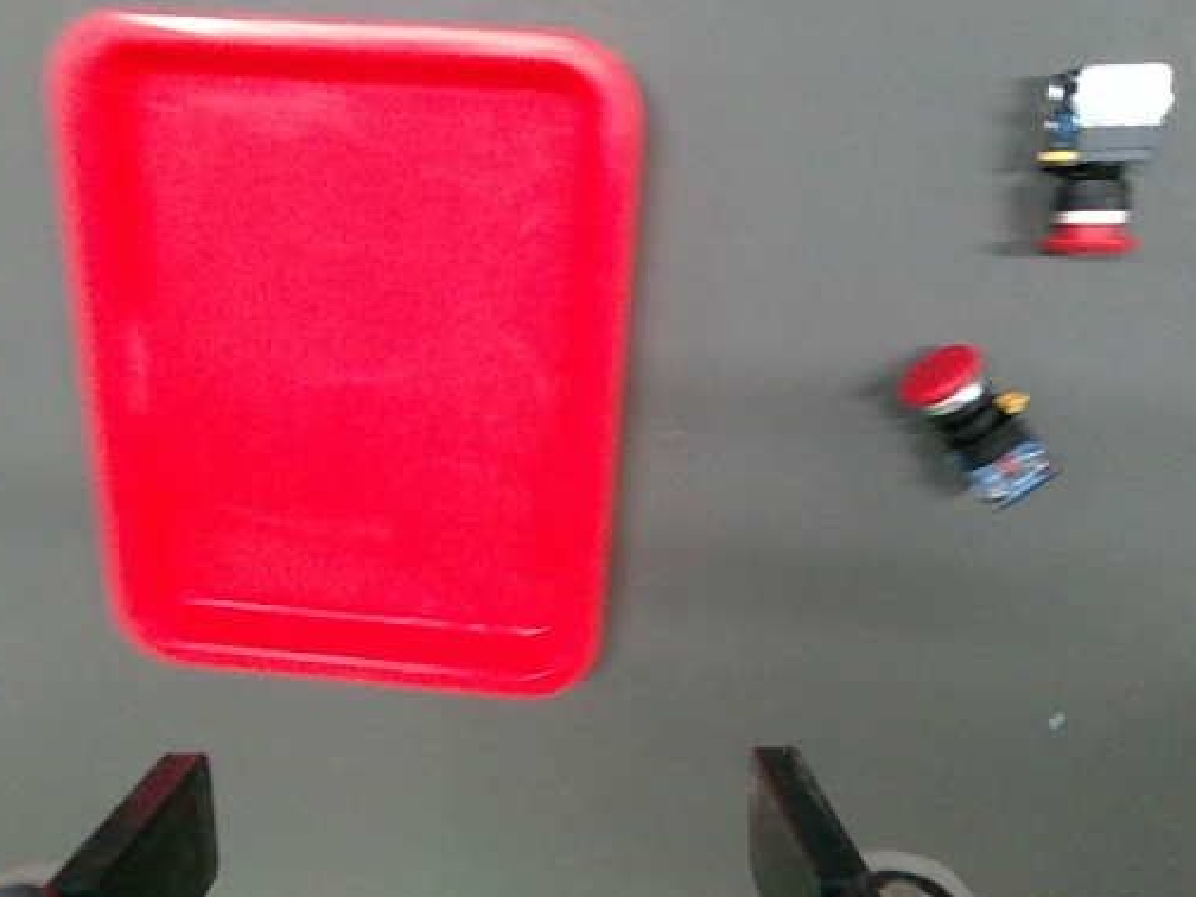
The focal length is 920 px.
For it to be horizontally centred in the picture, the red tray at column 350, row 233 would have to travel to the right.
To reach the red-capped button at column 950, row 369, the red tray at column 350, row 233 would have to move horizontally in the image, toward the right.
Along the image's vertical axis, the red-capped button is displaced from the red tray at column 350, row 233 in this direction: down.
